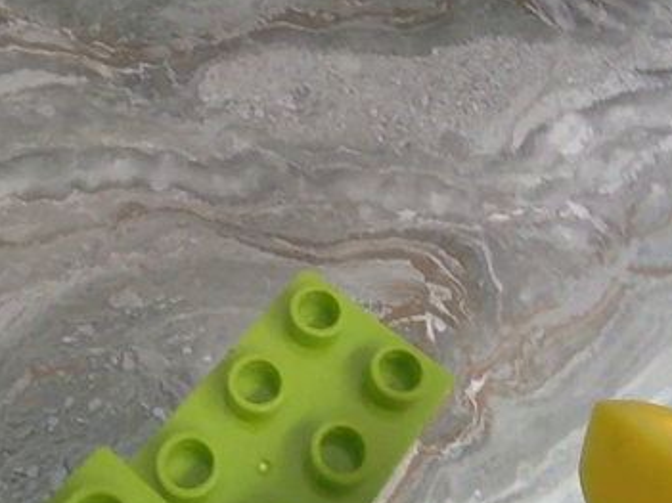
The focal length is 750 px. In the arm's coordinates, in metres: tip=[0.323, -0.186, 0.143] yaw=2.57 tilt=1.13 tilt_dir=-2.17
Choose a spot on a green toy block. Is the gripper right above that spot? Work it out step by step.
Green toy block: pixel (280, 452)
Where the gripper would land: (251, 489)
Error right in the picture ≈ 0.005 m
Error up in the picture ≈ 0.005 m
Picture right, in the arm's axes = (cos(yaw), sin(yaw)) = (cos(2.57), sin(2.57)) = (-0.841, 0.541)
Picture up, in the arm's axes = (-sin(yaw), cos(yaw)) = (-0.541, -0.841)
Move = error right × picture right + error up × picture up = 0.005 × (-0.841, 0.541) + 0.005 × (-0.541, -0.841) = (-0.007, -0.001) m
New position = tip + move = (0.323, -0.186) + (-0.007, -0.001) = (0.316, -0.187) m
Distance to move = √((-0.007)² + (-0.001)²) = 0.007 m
Lined up (within 0.02 m)? 0.007 < 0.02, so yes
